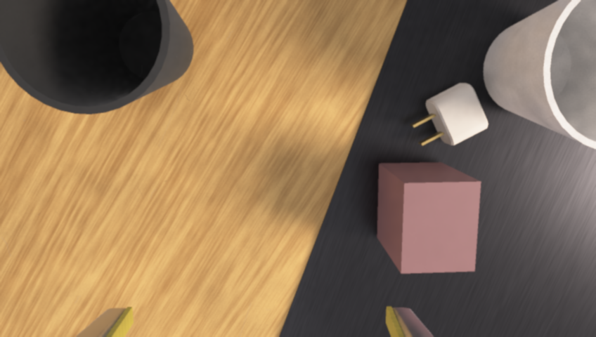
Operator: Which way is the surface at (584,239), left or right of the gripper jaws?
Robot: Right.
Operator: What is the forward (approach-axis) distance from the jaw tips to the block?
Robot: About 9.9 cm.
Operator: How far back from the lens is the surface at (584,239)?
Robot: About 31.4 cm.
